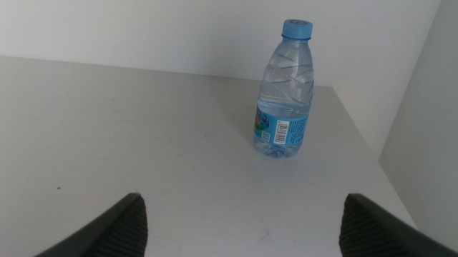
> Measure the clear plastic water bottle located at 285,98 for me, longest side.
6.5 inches.
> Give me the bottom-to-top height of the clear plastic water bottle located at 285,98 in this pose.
6.5 inches.
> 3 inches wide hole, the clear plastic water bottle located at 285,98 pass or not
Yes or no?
Yes.
